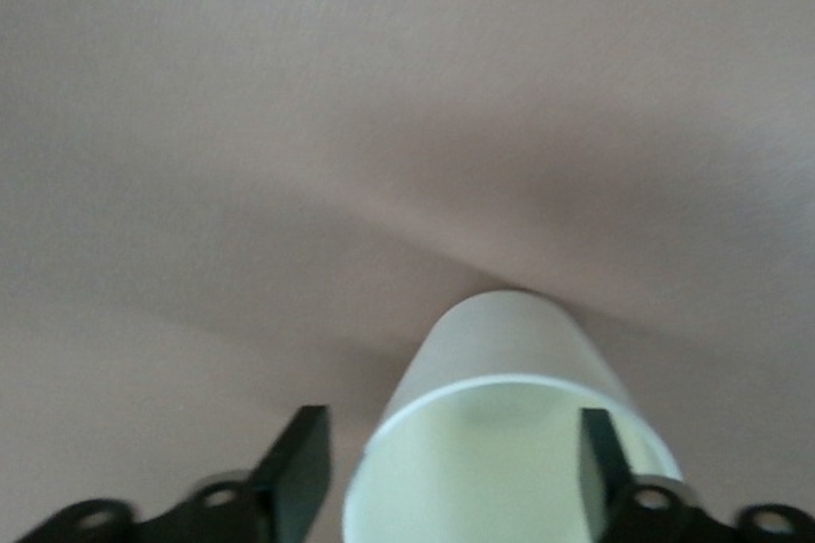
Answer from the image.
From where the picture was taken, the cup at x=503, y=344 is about 15.5 cm away.
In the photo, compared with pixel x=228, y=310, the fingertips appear lower.
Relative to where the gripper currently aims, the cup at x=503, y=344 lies 1.3 cm to the right and 3.2 cm up.
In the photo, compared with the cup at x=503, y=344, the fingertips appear lower.
